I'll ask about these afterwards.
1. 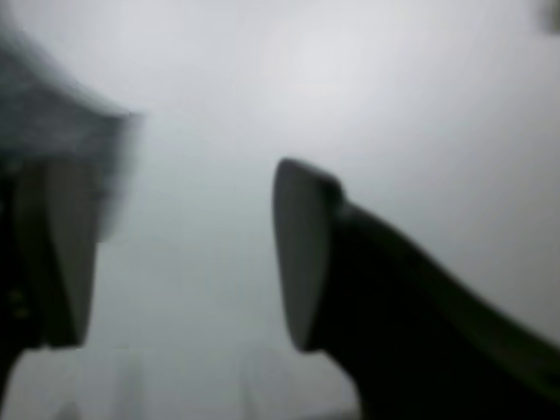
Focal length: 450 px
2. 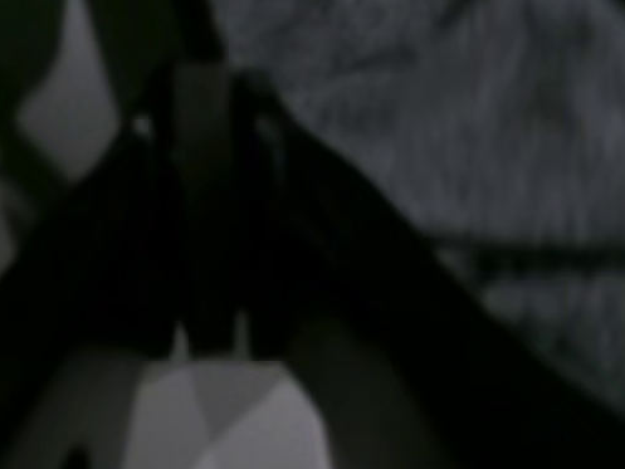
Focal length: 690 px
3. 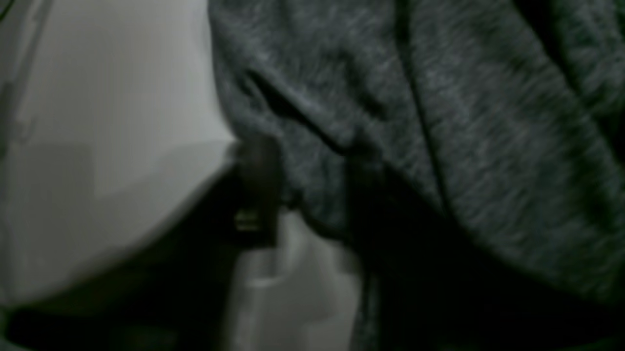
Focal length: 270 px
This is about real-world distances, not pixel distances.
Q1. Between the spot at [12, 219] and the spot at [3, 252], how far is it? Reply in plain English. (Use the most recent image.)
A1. The distance separating the spot at [3, 252] and the spot at [12, 219] is roughly 14 mm.

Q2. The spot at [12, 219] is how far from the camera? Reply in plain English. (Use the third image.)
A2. The spot at [12, 219] lies at roughly 115 mm from the camera.

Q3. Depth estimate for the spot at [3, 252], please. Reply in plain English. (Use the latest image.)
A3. The camera sees the spot at [3, 252] at a depth of 111 mm.

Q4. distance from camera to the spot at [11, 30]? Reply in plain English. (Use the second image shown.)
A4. By my estimate, the spot at [11, 30] is 188 mm from the camera.

